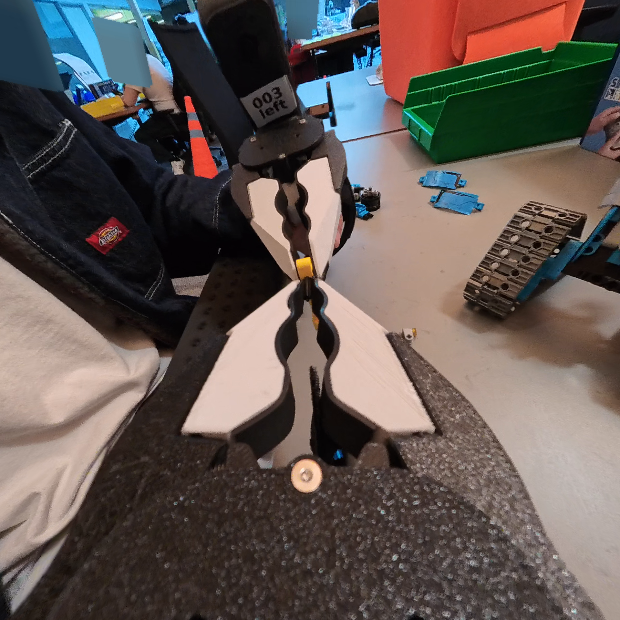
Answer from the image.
Input: Which object, the spot at pixel (479, 291) or the spot at pixel (368, 149), has more distance to the camera?
Output: the spot at pixel (368, 149)
Input: Hey, which is nearer the camera, the spot at pixel (549, 304) or the spot at pixel (522, 370)?
Output: the spot at pixel (522, 370)
Input: Kindly provide the distance between the grey tracked toy vehicle near (523, 258) and the spot at pixel (368, 149).
Output: approx. 51.2 centimeters
Input: What's the distance from my viewpoint to the spot at pixel (616, 187)?
Output: approx. 17.3 centimeters
